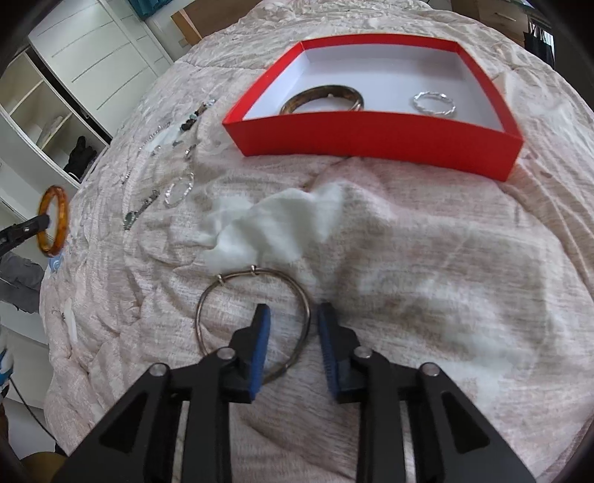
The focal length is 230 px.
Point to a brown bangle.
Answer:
[323,93]

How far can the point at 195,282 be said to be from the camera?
133 mm

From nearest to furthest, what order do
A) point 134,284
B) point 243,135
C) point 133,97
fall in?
1. point 243,135
2. point 134,284
3. point 133,97

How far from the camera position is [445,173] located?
107mm

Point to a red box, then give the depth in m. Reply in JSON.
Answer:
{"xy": [371, 138], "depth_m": 0.116}

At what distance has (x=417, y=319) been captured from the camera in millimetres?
79

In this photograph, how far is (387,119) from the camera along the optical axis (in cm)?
10.0

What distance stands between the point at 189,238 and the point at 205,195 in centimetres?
3.5

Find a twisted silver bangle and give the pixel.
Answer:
(434, 103)

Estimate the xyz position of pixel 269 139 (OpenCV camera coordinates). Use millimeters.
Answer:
(-17, -77, 145)

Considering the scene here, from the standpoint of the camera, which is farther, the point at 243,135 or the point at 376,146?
the point at 243,135

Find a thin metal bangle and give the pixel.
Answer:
(212, 294)

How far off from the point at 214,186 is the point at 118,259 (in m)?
0.163

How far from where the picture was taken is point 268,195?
0.140 m

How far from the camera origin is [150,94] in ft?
2.371

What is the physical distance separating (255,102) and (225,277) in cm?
15.4

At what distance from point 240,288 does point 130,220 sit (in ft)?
0.677

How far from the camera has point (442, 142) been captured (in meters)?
0.096

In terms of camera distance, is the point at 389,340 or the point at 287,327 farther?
the point at 287,327

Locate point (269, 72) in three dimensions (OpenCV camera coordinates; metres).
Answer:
(-0.025, -0.178, 0.177)

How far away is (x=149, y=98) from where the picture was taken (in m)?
0.680
